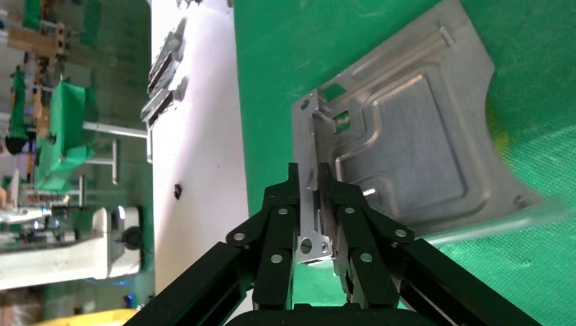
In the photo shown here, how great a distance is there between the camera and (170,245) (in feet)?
1.966

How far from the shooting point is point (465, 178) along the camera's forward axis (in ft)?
0.475

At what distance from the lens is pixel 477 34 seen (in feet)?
0.501

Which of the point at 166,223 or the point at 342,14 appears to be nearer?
the point at 342,14

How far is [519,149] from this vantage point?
0.139 metres

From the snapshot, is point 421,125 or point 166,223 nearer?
point 421,125

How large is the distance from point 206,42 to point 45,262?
228.8 centimetres

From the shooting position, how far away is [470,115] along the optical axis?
0.149m

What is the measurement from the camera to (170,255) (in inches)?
23.58

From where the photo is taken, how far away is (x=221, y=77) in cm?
52.3

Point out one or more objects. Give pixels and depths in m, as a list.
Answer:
- plate (408, 150): 0.167 m

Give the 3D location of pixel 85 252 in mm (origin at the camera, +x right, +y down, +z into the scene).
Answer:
(-1462, 621, 2106)

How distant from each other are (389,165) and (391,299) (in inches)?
4.13

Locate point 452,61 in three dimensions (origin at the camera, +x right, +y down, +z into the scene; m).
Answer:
(0.088, -0.057, 0.159)

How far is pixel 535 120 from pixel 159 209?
0.665m

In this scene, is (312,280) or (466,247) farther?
(312,280)

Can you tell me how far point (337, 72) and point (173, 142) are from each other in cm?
51.0

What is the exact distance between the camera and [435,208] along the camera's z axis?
15.1 cm
